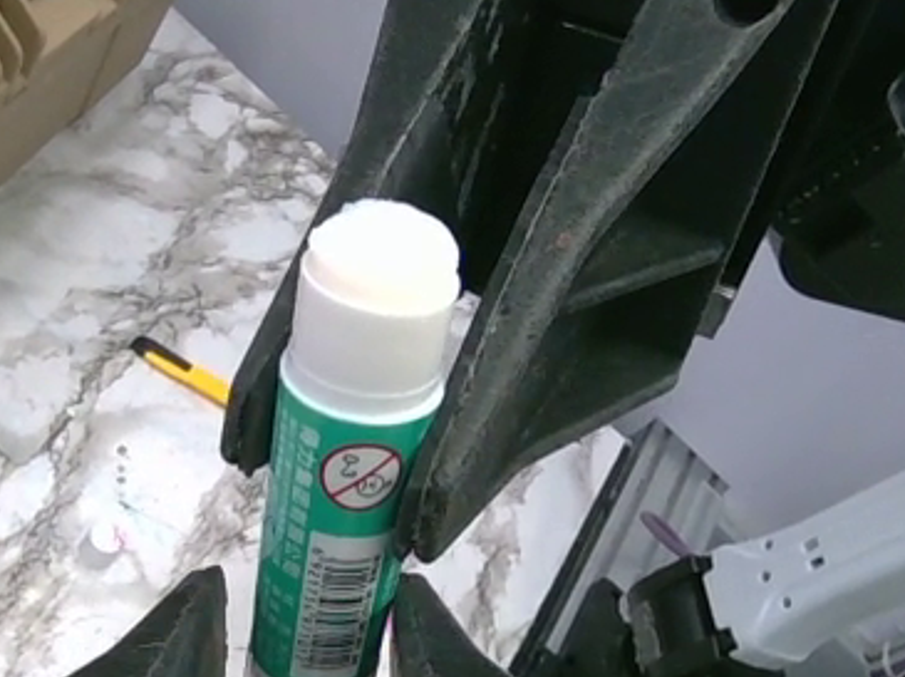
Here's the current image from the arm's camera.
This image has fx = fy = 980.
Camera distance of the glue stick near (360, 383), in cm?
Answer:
10.5 cm
